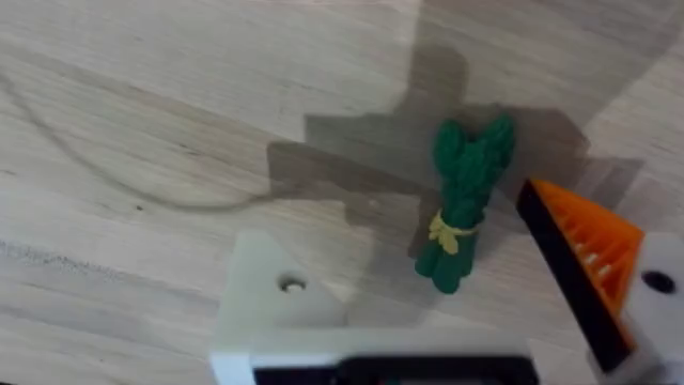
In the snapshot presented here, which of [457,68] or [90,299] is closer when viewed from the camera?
[457,68]

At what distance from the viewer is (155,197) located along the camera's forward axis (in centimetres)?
20.6

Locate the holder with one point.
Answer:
(279, 289)

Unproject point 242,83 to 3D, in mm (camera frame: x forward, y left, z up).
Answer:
(172, 43, 50)

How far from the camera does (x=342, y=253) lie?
22.1 cm

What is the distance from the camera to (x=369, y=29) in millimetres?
158

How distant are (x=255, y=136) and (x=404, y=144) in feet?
0.23

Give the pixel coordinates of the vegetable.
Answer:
(462, 203)

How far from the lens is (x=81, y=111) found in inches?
7.18

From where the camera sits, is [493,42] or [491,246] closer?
[493,42]

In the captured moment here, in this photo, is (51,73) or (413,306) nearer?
(51,73)

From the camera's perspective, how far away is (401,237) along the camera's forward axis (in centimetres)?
21.3

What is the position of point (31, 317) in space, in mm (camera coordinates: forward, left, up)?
(265, 209, -82)

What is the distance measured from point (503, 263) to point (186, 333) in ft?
0.69

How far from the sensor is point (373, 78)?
168 mm

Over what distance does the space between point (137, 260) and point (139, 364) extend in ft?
0.35

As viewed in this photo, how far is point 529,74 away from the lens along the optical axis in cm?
16.4

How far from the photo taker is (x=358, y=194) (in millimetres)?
200

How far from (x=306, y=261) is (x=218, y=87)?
10.7 centimetres
